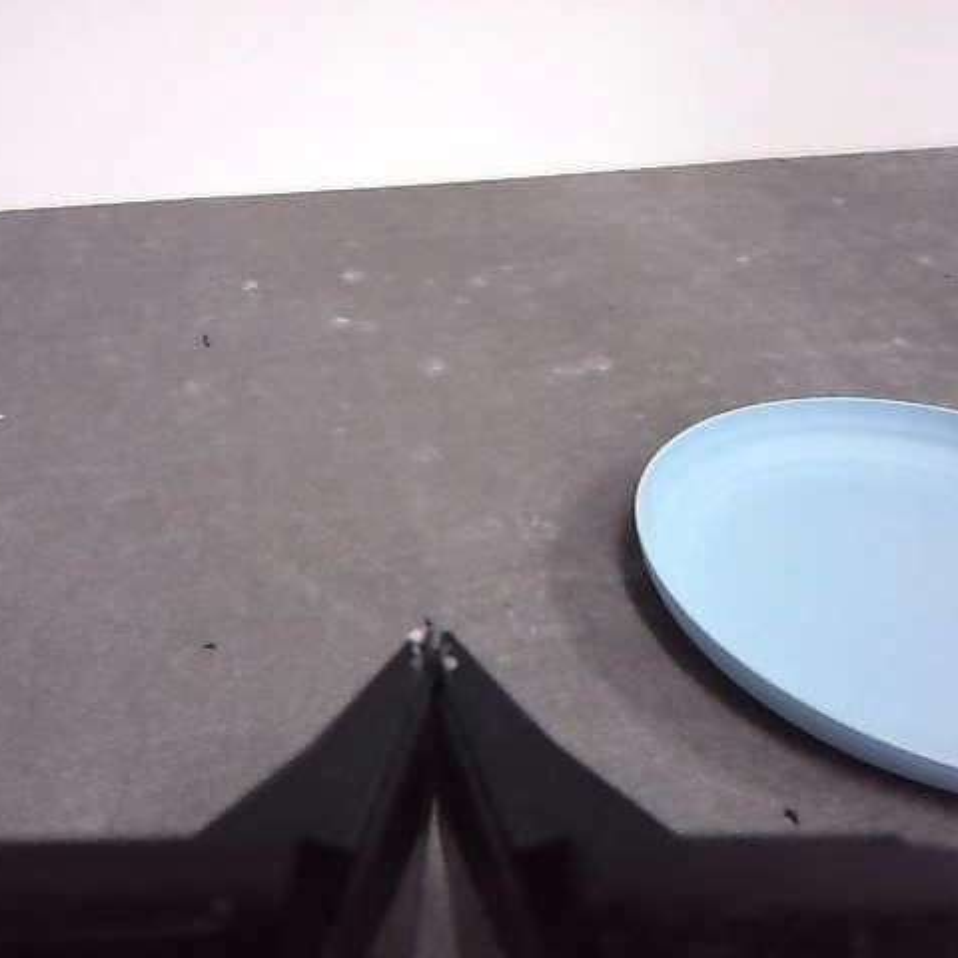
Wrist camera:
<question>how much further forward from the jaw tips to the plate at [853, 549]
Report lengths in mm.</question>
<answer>Around 198 millimeters to go.</answer>
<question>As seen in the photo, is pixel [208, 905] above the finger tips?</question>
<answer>No.</answer>
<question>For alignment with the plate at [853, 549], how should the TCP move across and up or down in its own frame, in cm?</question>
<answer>The gripper should go 15 centimeters to the right and 7 centimeters down.</answer>
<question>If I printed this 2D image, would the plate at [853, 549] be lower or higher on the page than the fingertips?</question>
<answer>The plate at [853, 549] is higher in the 2D image.</answer>
